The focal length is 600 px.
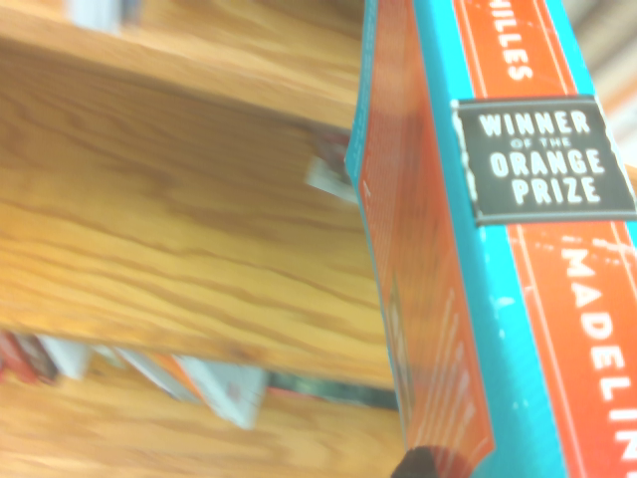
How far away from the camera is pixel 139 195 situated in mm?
572

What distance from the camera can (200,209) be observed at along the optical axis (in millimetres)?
585

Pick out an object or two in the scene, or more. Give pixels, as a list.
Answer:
- dark prize label [553, 159]

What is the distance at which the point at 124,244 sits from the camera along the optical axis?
54.1 cm

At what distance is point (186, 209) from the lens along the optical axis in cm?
58.0

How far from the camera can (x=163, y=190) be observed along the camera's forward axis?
583mm

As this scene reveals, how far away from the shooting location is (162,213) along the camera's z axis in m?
0.57

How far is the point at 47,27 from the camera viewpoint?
0.27m
